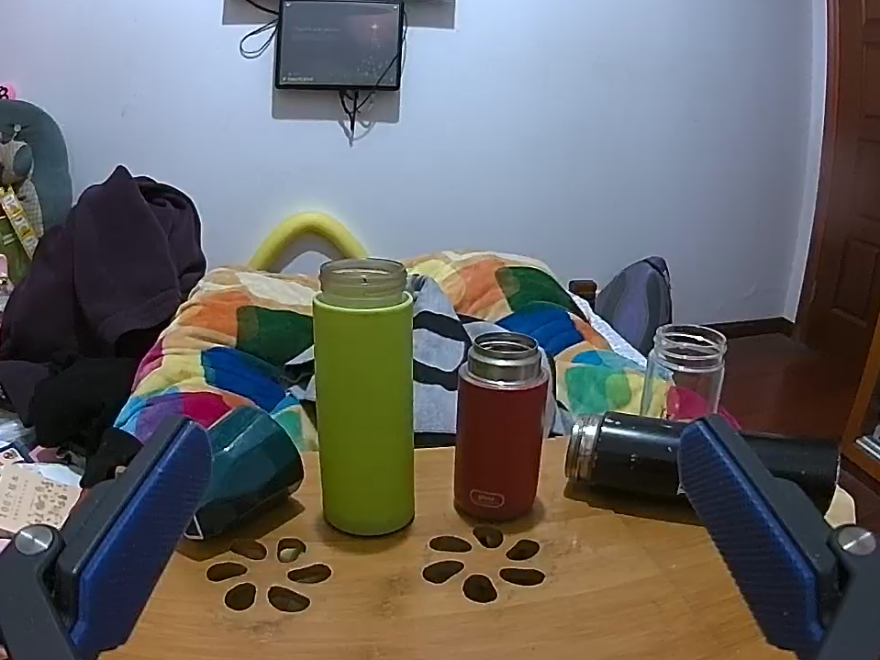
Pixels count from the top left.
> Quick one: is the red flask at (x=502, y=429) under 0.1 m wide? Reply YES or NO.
YES.
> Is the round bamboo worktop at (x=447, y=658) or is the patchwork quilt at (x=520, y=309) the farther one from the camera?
That's the patchwork quilt.
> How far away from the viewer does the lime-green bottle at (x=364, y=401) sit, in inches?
About 13.0 in.
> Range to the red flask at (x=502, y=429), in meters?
It's about 0.354 m away.
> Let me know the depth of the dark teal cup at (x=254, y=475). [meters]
Maybe 0.335 m.
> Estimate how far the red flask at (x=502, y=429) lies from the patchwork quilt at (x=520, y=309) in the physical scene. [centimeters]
Around 70.2 cm.
